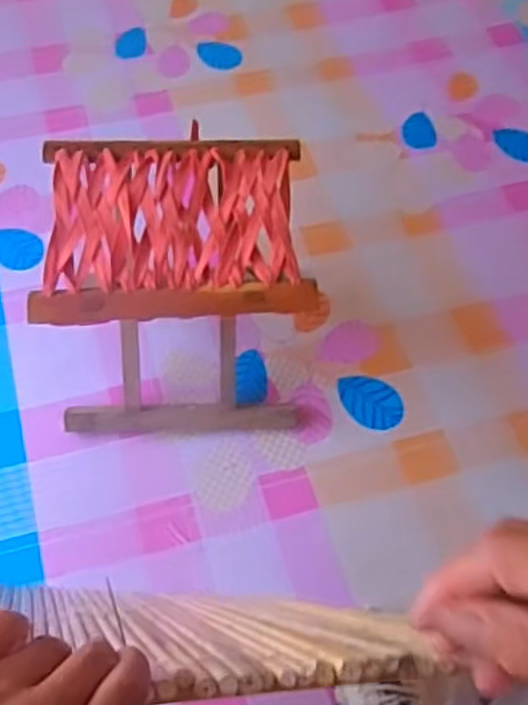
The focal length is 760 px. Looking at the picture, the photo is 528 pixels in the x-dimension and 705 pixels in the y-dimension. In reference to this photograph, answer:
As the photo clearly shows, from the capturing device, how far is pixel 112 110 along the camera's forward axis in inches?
47.75

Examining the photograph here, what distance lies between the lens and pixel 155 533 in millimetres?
850

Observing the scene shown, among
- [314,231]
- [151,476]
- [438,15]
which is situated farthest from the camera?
[438,15]

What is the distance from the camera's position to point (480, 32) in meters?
1.32

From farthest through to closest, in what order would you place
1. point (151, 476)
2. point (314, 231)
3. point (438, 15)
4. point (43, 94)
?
point (438, 15) → point (43, 94) → point (314, 231) → point (151, 476)

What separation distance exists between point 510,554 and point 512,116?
1.10m

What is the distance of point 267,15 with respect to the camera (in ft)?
4.39

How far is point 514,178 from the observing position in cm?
116.1

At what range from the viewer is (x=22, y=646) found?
295mm

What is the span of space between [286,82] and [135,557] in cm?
81.3

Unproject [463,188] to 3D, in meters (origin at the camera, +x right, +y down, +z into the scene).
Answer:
(0.297, -0.245, 1.173)

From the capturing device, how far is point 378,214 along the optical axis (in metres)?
1.11

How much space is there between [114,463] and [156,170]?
13.53 inches

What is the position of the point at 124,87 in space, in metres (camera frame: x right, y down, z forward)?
(-0.230, -0.435, 1.243)

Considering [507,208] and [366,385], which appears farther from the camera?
[507,208]

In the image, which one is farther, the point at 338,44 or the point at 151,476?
the point at 338,44

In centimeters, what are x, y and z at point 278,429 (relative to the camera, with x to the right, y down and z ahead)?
(1.6, 9.3, 91.5)

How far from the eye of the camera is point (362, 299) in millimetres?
1028

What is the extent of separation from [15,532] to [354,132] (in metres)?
0.78

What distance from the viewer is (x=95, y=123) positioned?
1.20m

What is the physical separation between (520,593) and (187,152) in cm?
66.8

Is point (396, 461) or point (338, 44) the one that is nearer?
point (396, 461)

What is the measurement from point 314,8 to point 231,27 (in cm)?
14.8
